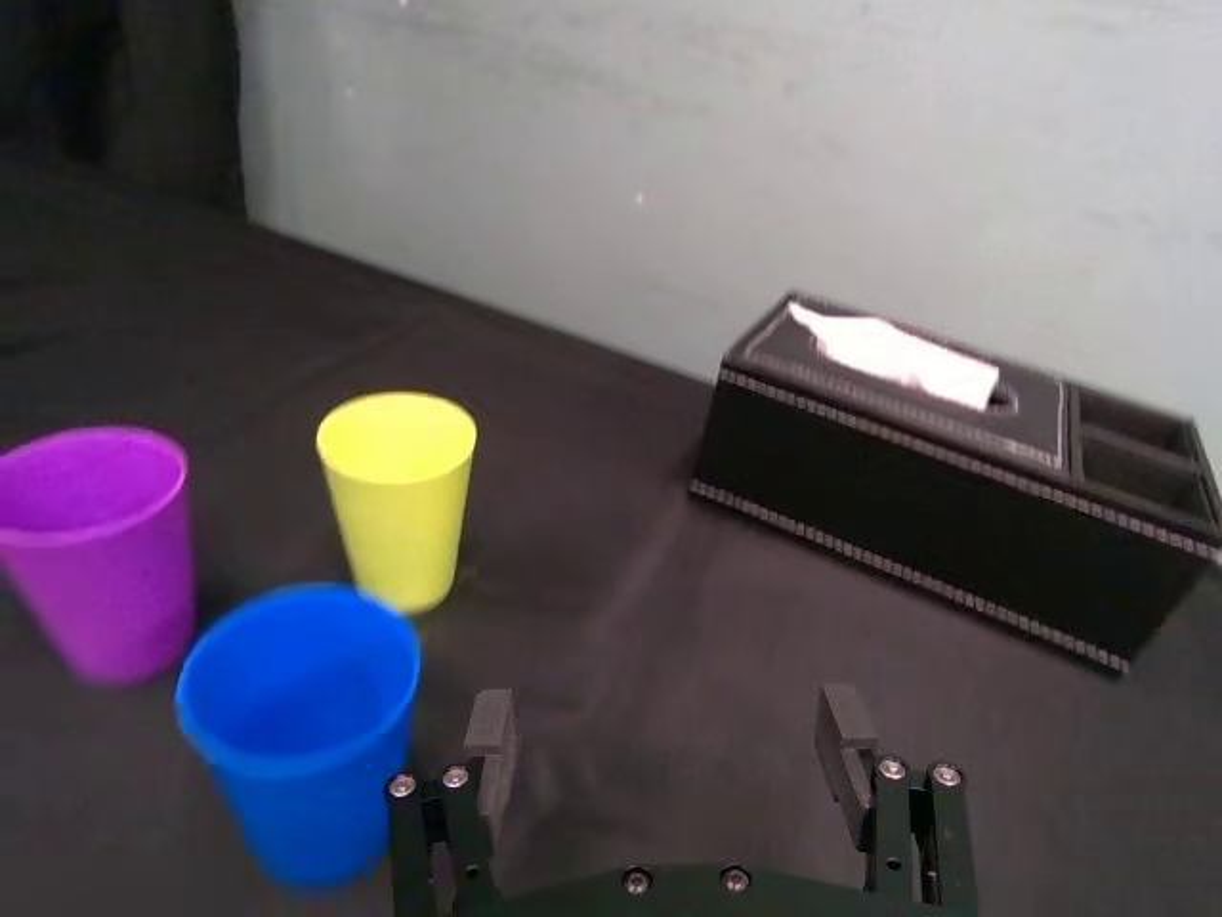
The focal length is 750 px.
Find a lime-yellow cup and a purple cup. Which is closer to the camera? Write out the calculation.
Lime-yellow cup: at (398, 493), depth ≈ 29.0 cm
Purple cup: at (102, 547), depth ≈ 24.3 cm
Comparison: 24.3 < 29.0
Closer to the camera: purple cup
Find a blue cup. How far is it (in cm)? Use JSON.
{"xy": [298, 726], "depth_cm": 25.6}
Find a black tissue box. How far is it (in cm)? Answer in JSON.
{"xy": [955, 472], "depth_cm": 35.9}
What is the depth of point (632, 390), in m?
0.540
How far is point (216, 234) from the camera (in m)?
0.662
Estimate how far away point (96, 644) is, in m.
0.272
